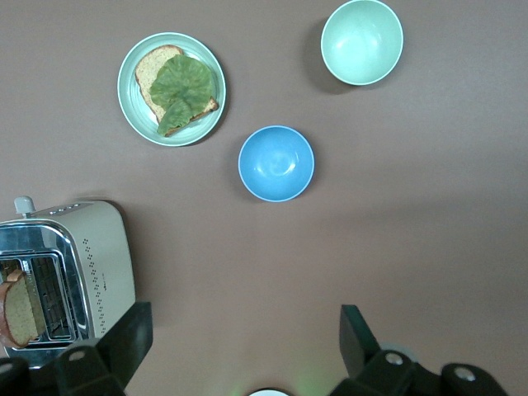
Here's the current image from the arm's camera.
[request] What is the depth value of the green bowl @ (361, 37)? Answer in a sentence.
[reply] The green bowl @ (361, 37) sits 22.1 inches from the camera.
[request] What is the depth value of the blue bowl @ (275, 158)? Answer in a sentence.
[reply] The blue bowl @ (275, 158) sits 24.0 inches from the camera.
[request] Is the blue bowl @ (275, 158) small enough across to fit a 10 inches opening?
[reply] Yes
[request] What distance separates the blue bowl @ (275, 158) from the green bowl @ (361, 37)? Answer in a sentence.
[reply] A straight line from the blue bowl @ (275, 158) to the green bowl @ (361, 37) would be 10.3 inches long.
